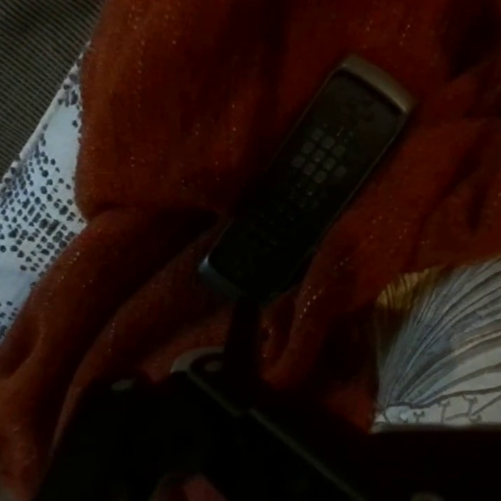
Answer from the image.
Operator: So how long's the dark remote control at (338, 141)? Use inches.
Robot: 6.0 in
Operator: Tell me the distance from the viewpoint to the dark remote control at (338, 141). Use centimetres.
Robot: 27.6 cm
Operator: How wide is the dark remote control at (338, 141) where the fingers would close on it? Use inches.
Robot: 1.8 in
